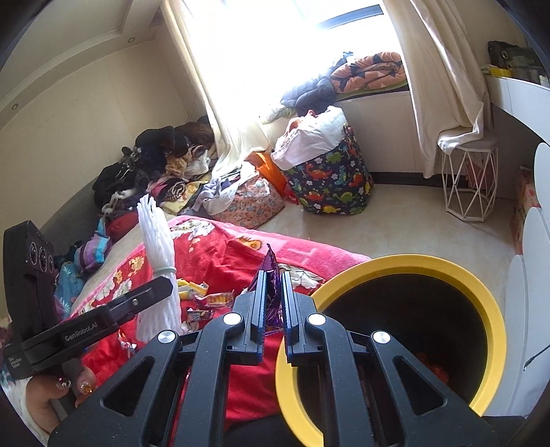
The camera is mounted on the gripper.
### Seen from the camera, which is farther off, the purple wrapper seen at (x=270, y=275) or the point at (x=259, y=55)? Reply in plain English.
Of the two, the purple wrapper seen at (x=270, y=275) and the point at (x=259, y=55), the farther is the point at (x=259, y=55).

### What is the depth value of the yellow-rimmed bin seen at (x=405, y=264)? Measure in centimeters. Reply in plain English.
The camera is separated from the yellow-rimmed bin seen at (x=405, y=264) by 24.3 cm.

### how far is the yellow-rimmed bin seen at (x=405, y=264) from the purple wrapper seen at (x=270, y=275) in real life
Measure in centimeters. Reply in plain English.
The distance of the purple wrapper seen at (x=270, y=275) from the yellow-rimmed bin seen at (x=405, y=264) is about 22.1 cm.

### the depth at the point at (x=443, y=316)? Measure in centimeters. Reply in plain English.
From where the picture was taken, the point at (x=443, y=316) is about 21.0 cm away.

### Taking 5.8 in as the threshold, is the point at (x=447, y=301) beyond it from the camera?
Yep.

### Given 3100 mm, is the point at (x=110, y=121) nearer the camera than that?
Yep.

